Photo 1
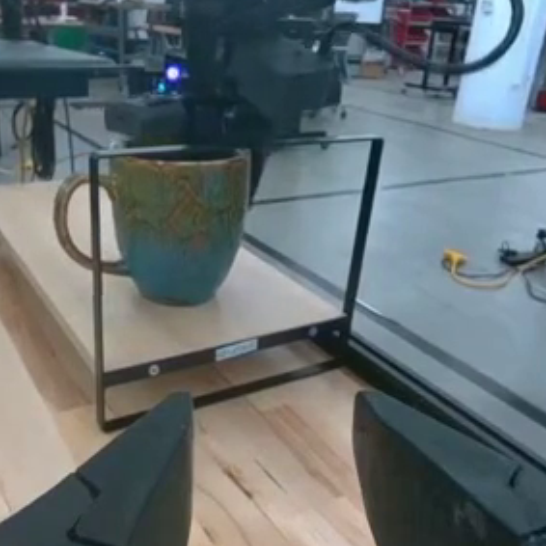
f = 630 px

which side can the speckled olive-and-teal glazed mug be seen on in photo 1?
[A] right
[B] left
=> [B]
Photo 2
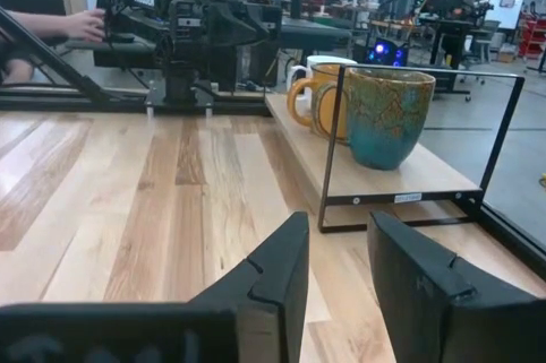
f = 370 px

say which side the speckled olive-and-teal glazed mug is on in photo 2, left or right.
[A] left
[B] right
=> [B]
